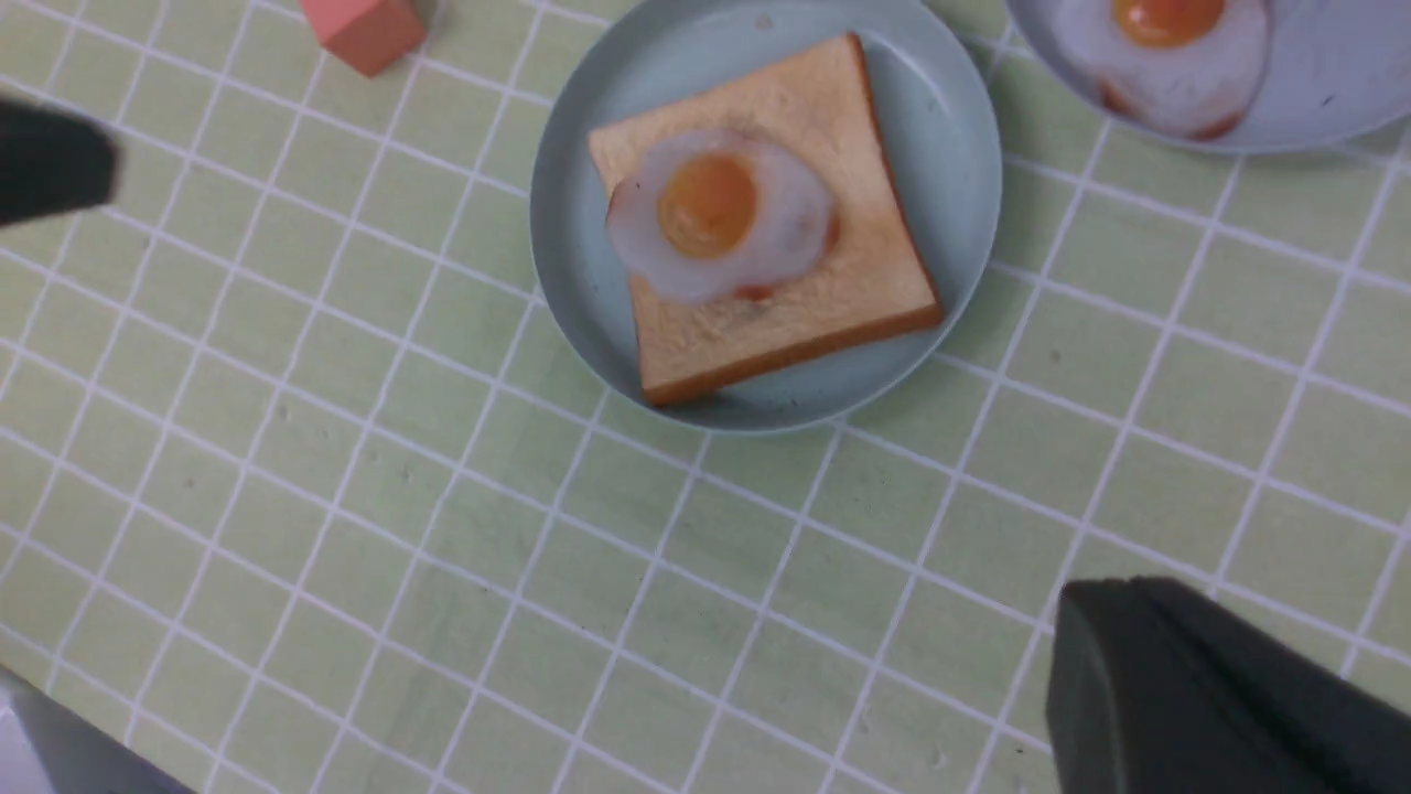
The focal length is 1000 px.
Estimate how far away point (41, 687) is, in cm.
46.8
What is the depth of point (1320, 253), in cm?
35.3
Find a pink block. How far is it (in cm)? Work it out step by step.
Pixel: (379, 40)
Opposite edges: (318, 38), (424, 38)
Size in the image = 424 - 318 = 106 px
Physical size: about 4.5 cm
Depth = focal length * physical size / size in the image = 1000 * 4.5 / 106 = 42.5 cm
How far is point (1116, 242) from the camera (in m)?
0.371
